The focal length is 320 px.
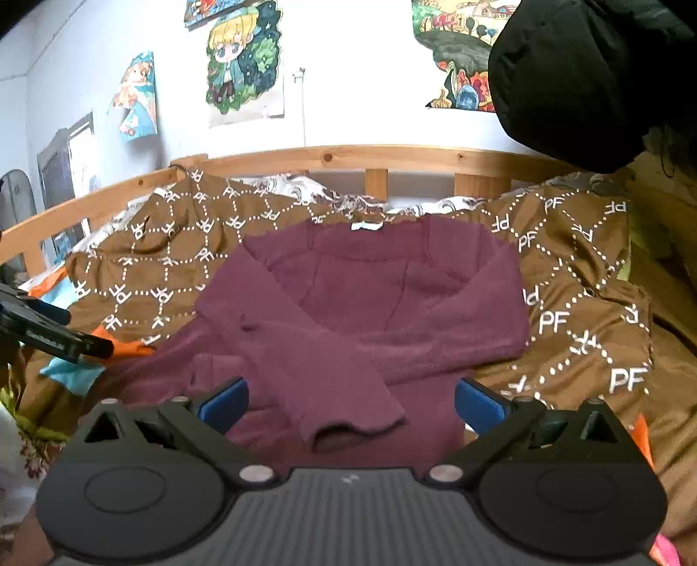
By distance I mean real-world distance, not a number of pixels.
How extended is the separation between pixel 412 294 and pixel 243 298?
0.22 meters

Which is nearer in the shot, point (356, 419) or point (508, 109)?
point (356, 419)

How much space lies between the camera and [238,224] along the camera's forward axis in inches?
22.82

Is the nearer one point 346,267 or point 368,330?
point 368,330

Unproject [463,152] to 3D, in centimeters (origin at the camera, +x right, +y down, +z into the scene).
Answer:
(22.1, -29.7, 56.9)

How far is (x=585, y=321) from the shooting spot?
0.833ft

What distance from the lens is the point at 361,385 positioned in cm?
26.0

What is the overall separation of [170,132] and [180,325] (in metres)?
0.79

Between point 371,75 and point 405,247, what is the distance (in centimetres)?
45.1

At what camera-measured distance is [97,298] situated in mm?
381

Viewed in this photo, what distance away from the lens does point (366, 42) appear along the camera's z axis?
1.840ft

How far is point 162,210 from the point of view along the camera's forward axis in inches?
19.99

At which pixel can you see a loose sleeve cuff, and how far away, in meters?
[357, 429], 0.223 meters

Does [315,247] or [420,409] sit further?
[315,247]

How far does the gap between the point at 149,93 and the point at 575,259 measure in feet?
3.74

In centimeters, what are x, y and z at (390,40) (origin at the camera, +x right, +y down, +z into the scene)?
(8.4, -58.3, 54.4)

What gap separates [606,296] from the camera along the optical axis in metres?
0.26

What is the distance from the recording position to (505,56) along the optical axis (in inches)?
11.87
